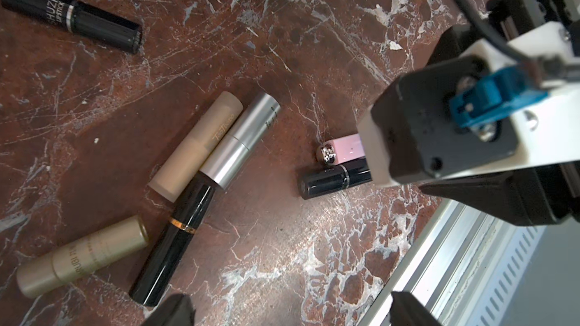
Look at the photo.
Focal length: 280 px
To pick up the gold tube seen at column 82, row 258, how wide is it across?
Answer: 0.8 inches
Compute the norm of the vector from the silver tube seen at column 242, row 140 to the gold tube seen at column 82, row 258.
Answer: 4.6 inches
Okay, and how long is the silver tube seen at column 242, row 140?
Answer: 2.9 inches
Find the distance between the beige tube seen at column 195, row 157 and the camera.
Answer: 7.6 inches
What's the grasp width for the silver tube seen at column 242, row 140?
Answer: 0.8 inches
